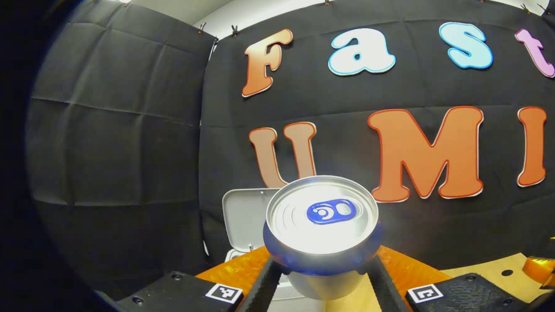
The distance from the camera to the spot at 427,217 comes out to 49.5 cm.
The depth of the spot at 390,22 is 52.2 cm.
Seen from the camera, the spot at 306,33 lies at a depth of 74.7 cm.
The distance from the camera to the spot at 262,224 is 52.0 cm.
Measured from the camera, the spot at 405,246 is 54.9 cm away.
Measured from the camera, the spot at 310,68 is 72.7 cm away.
